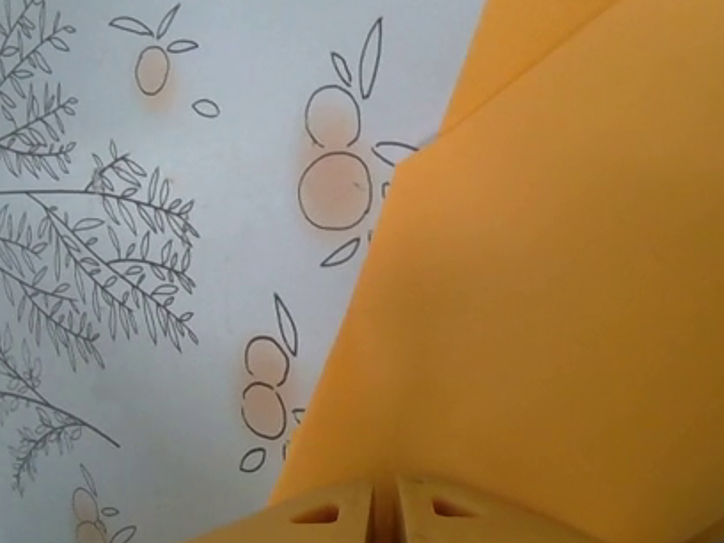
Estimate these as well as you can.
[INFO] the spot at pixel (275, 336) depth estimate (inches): 4.2
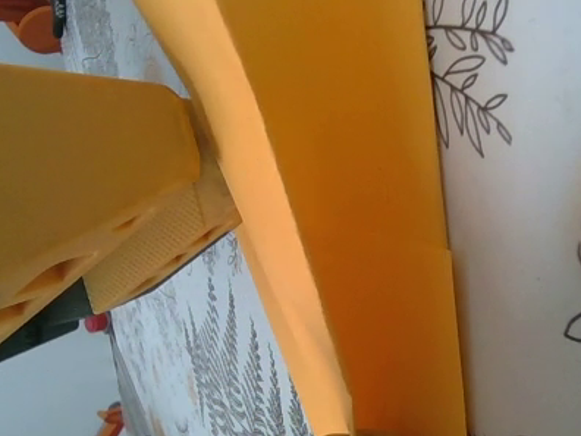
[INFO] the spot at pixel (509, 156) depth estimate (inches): 2.4
